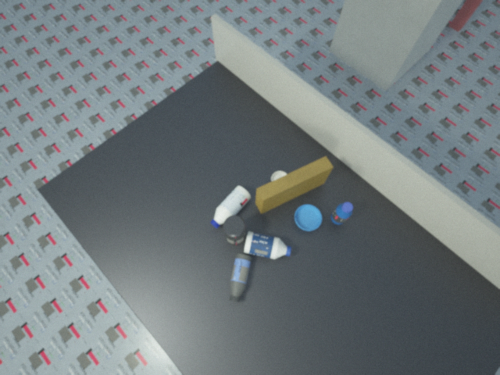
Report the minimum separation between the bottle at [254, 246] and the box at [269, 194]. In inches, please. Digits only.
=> 3.1
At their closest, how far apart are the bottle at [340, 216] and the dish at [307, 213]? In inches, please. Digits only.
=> 1.5
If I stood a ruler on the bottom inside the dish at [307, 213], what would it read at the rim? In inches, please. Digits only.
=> 0.8
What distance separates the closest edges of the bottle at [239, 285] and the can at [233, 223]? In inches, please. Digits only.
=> 1.3
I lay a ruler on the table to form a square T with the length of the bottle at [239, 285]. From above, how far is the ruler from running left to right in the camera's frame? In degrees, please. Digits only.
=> 10
